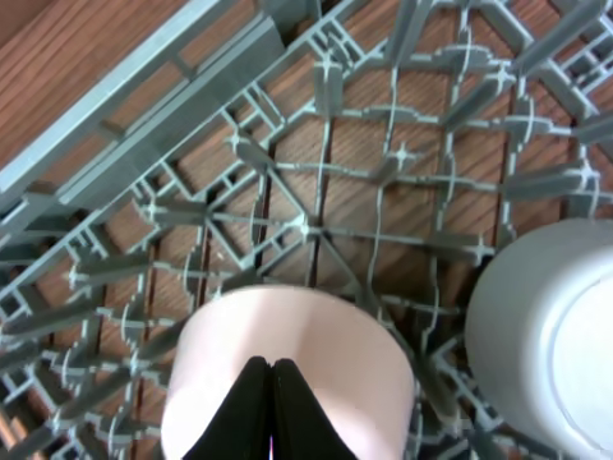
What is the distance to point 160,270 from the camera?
0.915ft

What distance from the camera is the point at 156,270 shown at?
0.28 m

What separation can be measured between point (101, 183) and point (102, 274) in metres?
0.06

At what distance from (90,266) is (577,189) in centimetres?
22.6

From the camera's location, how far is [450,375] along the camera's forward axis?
0.26 metres

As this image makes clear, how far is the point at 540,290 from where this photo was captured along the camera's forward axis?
0.18 metres

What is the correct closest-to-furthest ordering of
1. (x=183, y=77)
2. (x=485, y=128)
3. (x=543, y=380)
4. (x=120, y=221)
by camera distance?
(x=543, y=380), (x=183, y=77), (x=485, y=128), (x=120, y=221)

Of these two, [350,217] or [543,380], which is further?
[350,217]

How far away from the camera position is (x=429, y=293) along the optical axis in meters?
0.25

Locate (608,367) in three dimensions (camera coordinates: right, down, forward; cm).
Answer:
(11.9, 5.5, 17.5)

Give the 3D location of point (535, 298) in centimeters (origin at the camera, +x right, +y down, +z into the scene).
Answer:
(9.5, 2.9, 18.2)

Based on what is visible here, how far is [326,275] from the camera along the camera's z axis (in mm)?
266

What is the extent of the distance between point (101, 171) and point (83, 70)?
11.2 cm

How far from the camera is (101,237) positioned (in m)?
0.28

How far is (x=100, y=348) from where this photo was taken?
11.17 inches

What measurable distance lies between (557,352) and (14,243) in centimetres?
29.8

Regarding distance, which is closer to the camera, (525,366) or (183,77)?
(525,366)

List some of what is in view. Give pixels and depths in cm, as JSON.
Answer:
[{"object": "pink bowl", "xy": [337, 345], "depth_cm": 16.1}]
